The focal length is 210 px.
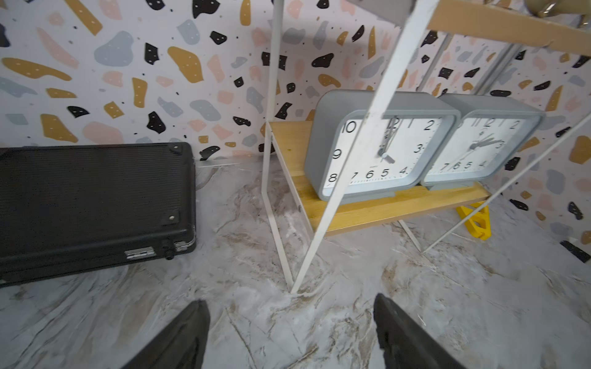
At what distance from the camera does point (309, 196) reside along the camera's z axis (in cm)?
23.3

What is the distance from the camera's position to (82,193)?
11.86 inches

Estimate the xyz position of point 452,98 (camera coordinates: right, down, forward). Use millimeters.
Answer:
(175, -96, 227)

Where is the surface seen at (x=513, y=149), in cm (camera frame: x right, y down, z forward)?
(29.8, -5.3, 27.8)

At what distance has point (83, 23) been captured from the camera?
0.900 ft

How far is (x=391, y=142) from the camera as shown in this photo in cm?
19.8

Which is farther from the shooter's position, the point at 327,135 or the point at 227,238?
the point at 227,238

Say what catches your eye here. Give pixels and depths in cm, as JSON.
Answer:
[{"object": "flat black case", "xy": [89, 198], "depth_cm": 29.8}]

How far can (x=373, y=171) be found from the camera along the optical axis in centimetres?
21.5

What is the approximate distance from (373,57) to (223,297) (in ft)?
1.812

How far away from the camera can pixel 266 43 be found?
37.5cm

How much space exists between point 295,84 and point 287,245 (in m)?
0.320

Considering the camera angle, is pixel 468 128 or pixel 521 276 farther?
pixel 521 276

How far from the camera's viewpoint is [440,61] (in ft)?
1.792

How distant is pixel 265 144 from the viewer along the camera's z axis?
1.165 ft

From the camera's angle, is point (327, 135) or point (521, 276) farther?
point (521, 276)

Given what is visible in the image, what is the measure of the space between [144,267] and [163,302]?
0.203 feet

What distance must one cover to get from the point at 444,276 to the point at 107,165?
0.621 m
